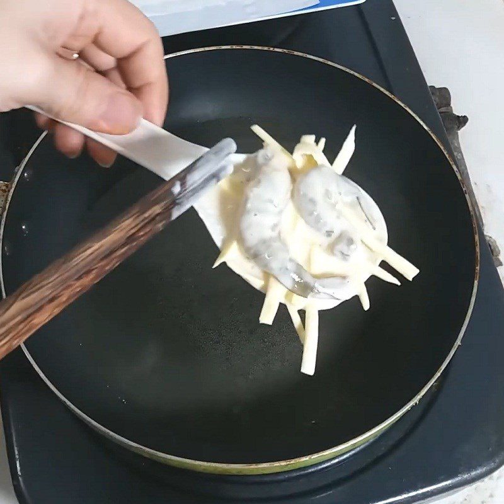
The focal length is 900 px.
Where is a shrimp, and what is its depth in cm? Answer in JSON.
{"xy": [268, 232], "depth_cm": 39.7}
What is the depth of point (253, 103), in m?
0.457
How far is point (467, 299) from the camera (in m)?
0.393
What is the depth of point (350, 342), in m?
0.400
